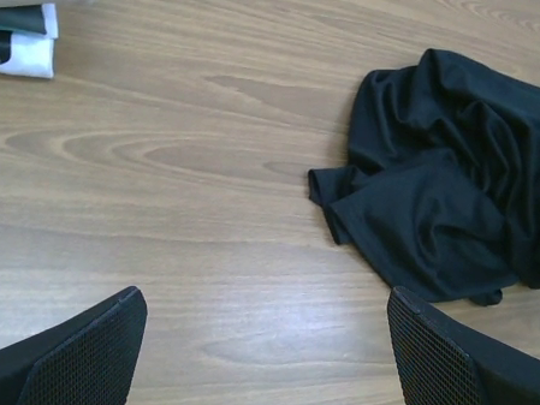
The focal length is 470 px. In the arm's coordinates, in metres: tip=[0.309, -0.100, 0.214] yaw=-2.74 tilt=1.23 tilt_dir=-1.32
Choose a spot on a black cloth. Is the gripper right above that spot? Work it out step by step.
Black cloth: pixel (463, 179)
Spot straight below the gripper: (160, 350)
Error right in the image ≈ 0.240 m
Error up in the image ≈ 0.150 m
Image right, in the arm's axes = (cos(yaw), sin(yaw)) = (cos(-2.74), sin(-2.74)) = (-0.920, -0.391)
Image up, in the arm's axes = (-sin(yaw), cos(yaw)) = (0.391, -0.920)
Move = error right × image right + error up × image up = 0.240 × (-0.920, -0.391) + 0.150 × (0.391, -0.920) = (-0.162, -0.232) m
Target = tip + move = (0.309, -0.100) + (-0.162, -0.232) = (0.147, -0.332) m
Length of the move = √((-0.162)² + (-0.232)²) = 0.283 m
Lined up (within 0.02 m)? 0.283 ≥ 0.02, so no
